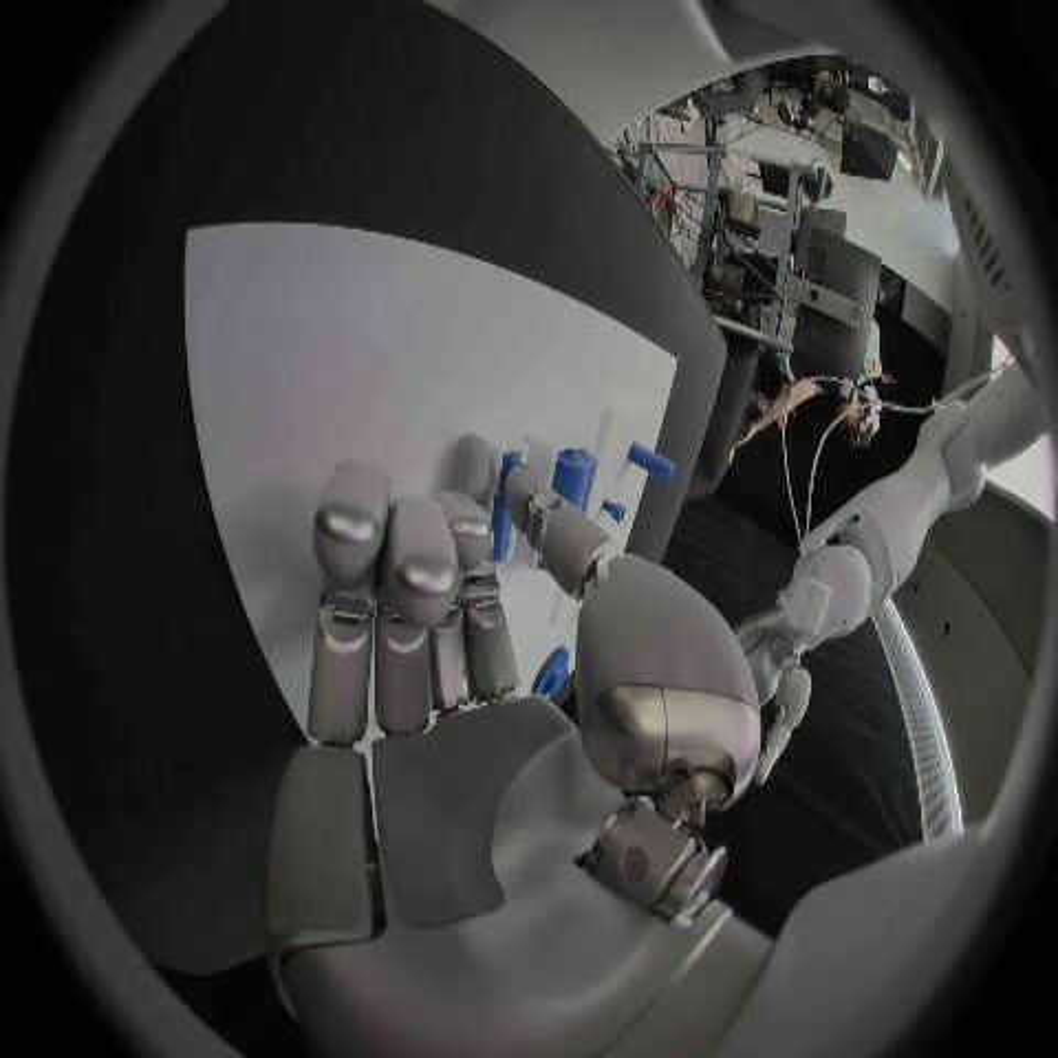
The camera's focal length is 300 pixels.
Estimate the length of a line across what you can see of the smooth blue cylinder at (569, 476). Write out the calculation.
True span ≈ 2.2 cm
Opposite edges: (553, 473), (592, 481)
Span in the image = √((592 − 553)² + (481 − 473)²) = 40 px
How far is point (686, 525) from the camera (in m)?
2.076
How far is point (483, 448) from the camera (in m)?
0.132
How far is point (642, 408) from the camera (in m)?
0.247
